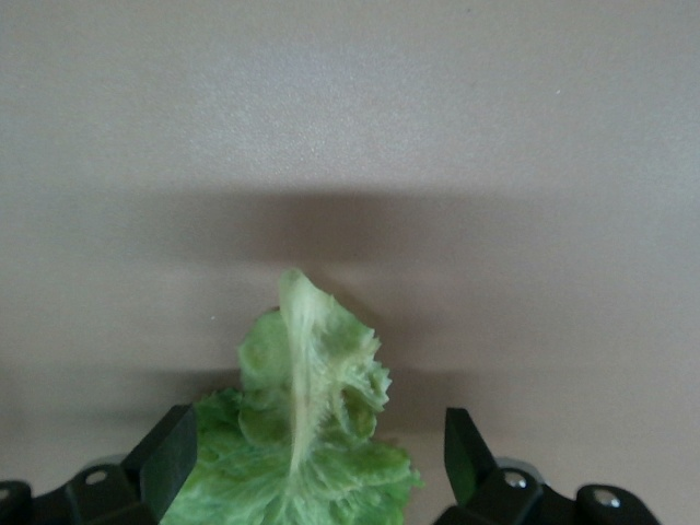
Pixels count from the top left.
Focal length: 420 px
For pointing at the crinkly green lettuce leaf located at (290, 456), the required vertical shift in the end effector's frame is down.
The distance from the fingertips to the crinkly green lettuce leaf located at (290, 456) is 0.028 meters.
